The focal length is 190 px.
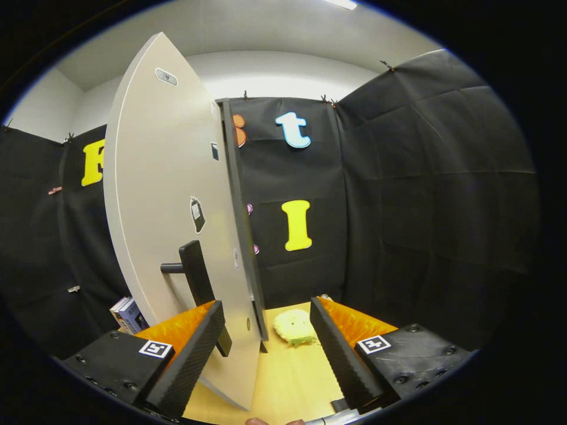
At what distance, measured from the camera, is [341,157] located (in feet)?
3.855

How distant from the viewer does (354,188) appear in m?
1.129

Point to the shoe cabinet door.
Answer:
[159,195]

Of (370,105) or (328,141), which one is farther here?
(328,141)

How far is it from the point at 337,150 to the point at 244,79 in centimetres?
87.2

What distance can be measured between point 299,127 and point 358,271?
1136 mm

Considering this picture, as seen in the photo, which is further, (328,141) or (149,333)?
(328,141)

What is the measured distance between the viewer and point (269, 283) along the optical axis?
3.663 ft

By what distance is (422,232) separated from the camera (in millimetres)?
720

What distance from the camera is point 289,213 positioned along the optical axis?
1118 mm

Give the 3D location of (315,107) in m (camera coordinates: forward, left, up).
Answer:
(1.116, -0.239, 0.829)

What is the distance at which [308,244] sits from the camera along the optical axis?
1.156 m

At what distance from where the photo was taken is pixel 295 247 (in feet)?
3.738

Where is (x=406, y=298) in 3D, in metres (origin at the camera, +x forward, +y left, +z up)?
(0.771, -0.697, -0.534)

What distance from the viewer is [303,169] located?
3.669ft

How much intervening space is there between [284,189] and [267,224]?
9.85 inches

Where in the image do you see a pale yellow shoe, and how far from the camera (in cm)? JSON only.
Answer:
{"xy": [295, 327], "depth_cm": 67.5}

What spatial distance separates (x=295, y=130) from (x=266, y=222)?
2.202ft

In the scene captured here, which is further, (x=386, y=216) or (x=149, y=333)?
(x=386, y=216)

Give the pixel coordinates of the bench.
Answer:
(289,378)
